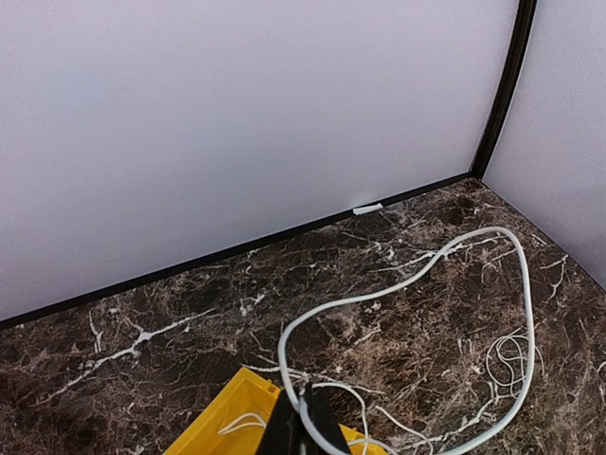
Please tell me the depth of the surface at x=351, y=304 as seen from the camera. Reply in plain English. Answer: Depth: 16.7 inches.
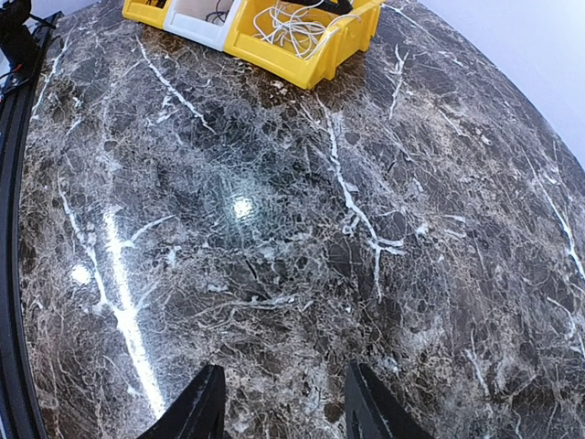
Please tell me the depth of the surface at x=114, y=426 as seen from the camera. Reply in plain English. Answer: Depth: 7.2 inches.
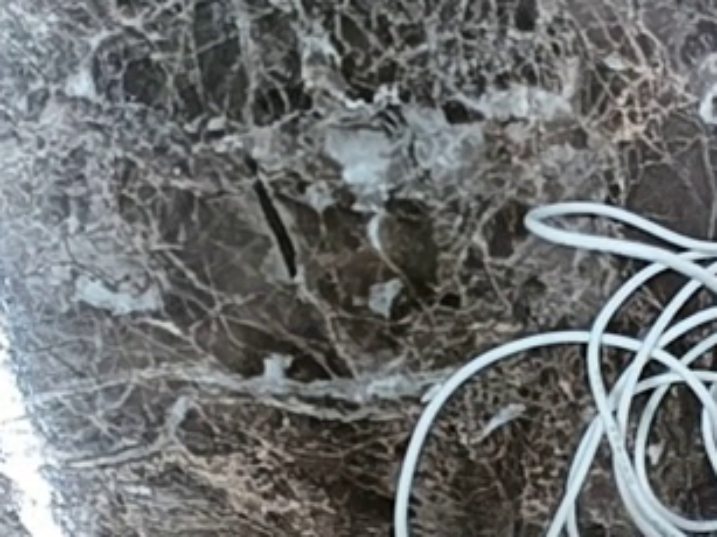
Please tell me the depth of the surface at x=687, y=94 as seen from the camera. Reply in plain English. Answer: Depth: 5.5 inches.
